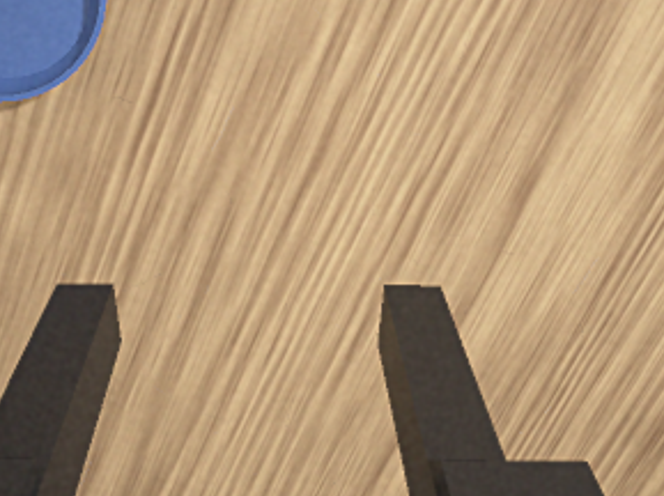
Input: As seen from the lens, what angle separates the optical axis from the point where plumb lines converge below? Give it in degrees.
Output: About 22 degrees
